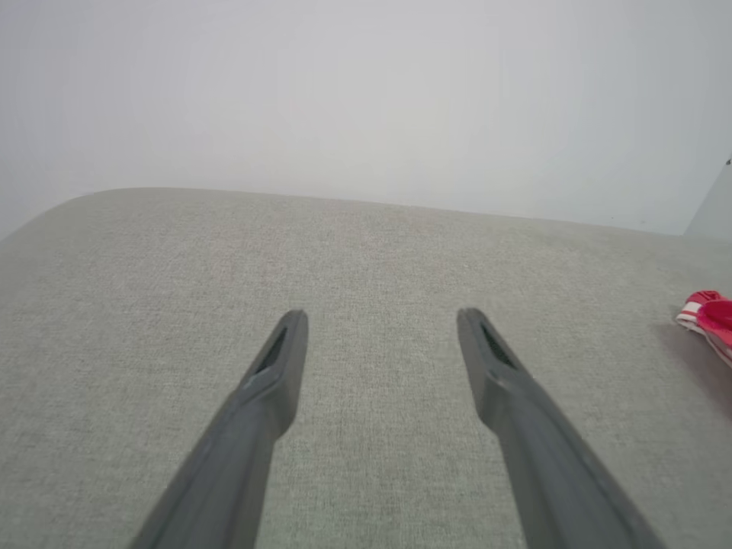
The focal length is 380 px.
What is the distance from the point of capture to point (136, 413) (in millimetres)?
212

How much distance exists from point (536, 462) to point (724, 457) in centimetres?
25.1

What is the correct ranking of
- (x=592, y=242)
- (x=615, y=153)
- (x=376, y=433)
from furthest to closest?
(x=615, y=153)
(x=592, y=242)
(x=376, y=433)

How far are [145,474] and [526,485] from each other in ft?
0.628

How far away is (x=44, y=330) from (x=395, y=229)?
30.0cm

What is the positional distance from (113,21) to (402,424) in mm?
620

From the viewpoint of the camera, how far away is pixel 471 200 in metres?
0.671

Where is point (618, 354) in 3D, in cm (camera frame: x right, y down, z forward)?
(18.5, 5.9, 26.8)

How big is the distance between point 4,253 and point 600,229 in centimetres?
64.6

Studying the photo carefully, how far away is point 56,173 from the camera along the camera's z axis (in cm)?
61.5

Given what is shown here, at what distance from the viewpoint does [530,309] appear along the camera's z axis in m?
0.301

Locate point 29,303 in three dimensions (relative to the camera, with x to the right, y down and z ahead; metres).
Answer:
(-0.248, 0.022, 0.283)

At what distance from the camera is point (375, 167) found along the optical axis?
630 millimetres

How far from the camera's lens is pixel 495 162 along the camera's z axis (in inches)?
24.94

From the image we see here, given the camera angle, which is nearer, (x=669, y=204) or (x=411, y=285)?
(x=411, y=285)

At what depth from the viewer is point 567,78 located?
1.816ft

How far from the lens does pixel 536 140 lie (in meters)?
0.613

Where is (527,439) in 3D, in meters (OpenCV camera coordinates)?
(0.029, 0.030, 0.068)

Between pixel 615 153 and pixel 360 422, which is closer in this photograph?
pixel 360 422

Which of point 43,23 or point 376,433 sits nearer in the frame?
point 376,433

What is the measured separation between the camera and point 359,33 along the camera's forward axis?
511 millimetres

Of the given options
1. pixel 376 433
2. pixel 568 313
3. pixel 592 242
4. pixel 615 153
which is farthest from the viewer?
pixel 615 153

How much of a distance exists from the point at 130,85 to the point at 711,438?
749mm
